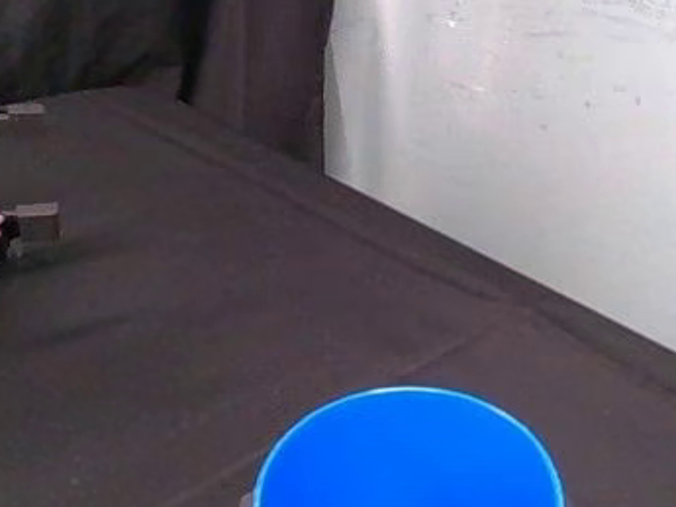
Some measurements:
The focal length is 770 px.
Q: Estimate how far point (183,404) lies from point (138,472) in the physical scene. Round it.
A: 5 cm
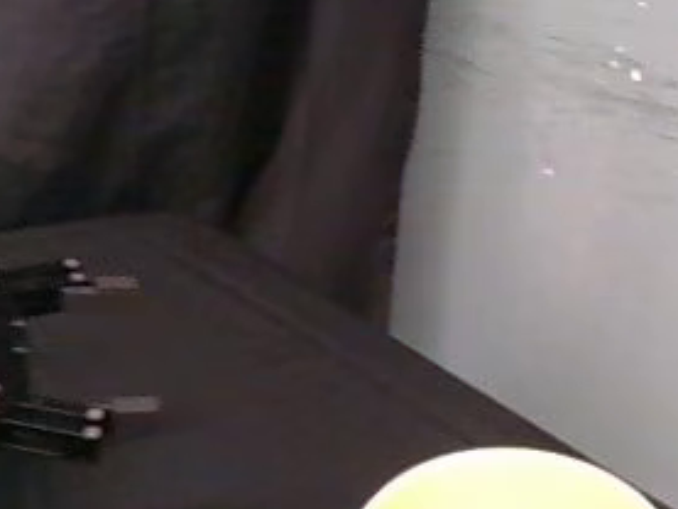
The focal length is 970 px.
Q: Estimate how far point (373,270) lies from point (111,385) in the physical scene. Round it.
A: 42 cm
